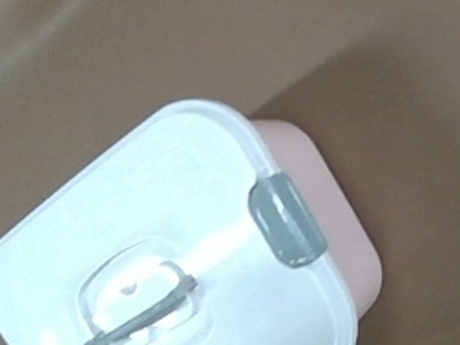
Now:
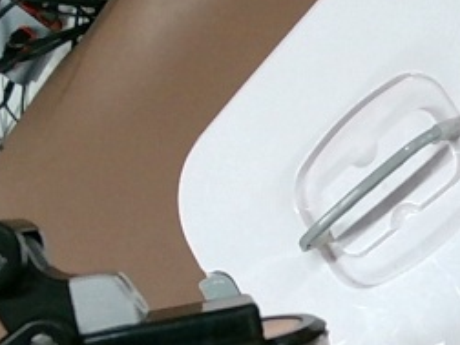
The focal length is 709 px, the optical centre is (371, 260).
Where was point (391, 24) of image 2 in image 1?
[145, 201]
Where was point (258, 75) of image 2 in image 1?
[45, 210]
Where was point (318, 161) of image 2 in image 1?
[95, 282]
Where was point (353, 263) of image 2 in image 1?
out of view
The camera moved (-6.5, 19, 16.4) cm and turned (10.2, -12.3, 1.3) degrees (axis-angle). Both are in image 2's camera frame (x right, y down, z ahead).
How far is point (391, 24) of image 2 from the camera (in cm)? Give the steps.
Same point in image 1: (145, 201)
Lens distortion: small
With the camera's turn undone = (145, 201) rotated by (-10.2, 12.3, -1.3) degrees = (305, 331)
Parallax in y = 331 - 24 = 307 px
Pixels from centre = 331 - 260 = 71 px
Depth = (focal length * move down - pixels from centre * move ahead) / parallax = (709 * 19 - 71 * 16.4) / 307 = (13471 - 1164.4) / 307 = 12306.6 / 307 = 40.1 cm
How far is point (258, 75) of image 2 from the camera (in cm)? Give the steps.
Same point in image 1: (45, 210)
Lens distortion: small
With the camera's turn undone = (45, 210) rotated by (-10.2, 12.3, -1.3) degrees = (215, 341)
Parallax in y = 341 - 75 = 266 px
Pixels from centre = 341 - 260 = 81 px
Depth = (focal length * move down - pixels from centre * move ahead) / parallax = (709 * 19 - 81 * 16.4) / 266 = (13471 - 1328.4) / 266 = 12142.6 / 266 = 45.6 cm
